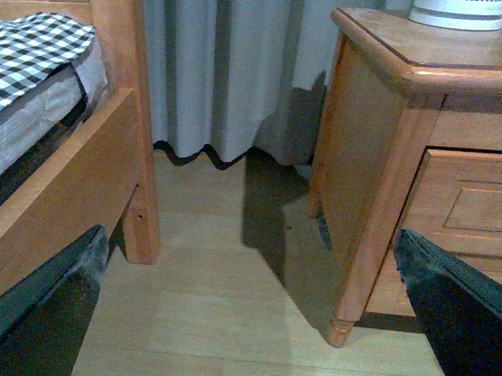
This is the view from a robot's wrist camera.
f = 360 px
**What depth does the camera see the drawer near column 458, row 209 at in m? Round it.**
0.42 metres.

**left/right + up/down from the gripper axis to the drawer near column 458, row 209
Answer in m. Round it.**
Right: 0.27 metres, down: 0.19 metres.

